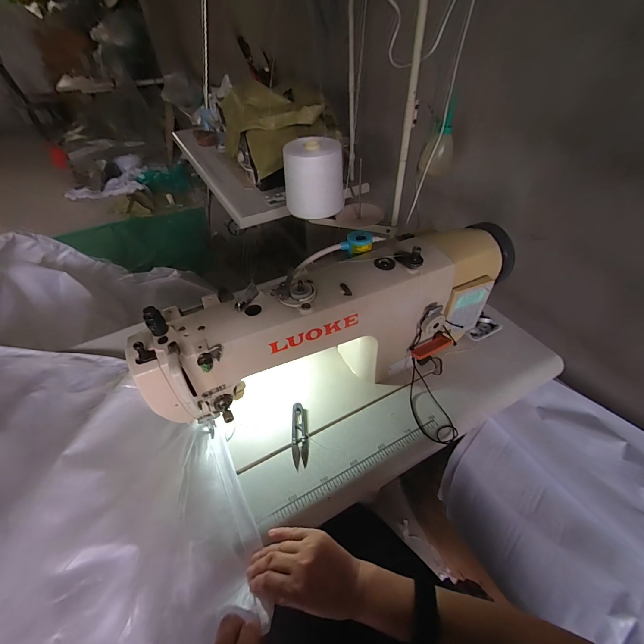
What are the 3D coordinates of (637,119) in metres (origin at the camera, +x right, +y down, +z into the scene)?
(0.663, -0.425, 0.658)

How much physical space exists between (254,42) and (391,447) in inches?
72.24

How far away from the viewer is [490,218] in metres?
1.04

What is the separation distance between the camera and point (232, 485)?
454 millimetres

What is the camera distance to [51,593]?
29.4 centimetres

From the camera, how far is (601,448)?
0.68 meters

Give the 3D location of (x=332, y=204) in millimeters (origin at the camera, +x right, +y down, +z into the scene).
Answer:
(27, -308, 820)

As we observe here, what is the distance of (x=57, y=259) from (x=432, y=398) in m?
1.58

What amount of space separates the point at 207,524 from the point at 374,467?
24.4 cm

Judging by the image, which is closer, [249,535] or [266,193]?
[249,535]

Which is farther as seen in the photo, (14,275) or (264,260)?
(264,260)

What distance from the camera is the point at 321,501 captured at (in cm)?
44.3

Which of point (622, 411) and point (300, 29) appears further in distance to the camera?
point (300, 29)

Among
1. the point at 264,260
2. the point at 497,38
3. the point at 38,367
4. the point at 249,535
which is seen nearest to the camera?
the point at 249,535

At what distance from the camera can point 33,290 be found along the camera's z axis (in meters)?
1.21

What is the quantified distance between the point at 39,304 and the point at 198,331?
1312 mm

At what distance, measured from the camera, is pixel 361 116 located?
4.060ft

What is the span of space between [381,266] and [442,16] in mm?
486

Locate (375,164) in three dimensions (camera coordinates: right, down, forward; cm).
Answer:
(21.3, -62.9, 125.0)

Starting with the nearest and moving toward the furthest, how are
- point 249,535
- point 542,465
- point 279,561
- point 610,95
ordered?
1. point 279,561
2. point 249,535
3. point 542,465
4. point 610,95

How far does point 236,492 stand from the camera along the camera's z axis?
44.8cm

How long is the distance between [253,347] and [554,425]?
2.446 ft

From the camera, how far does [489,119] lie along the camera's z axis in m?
1.01
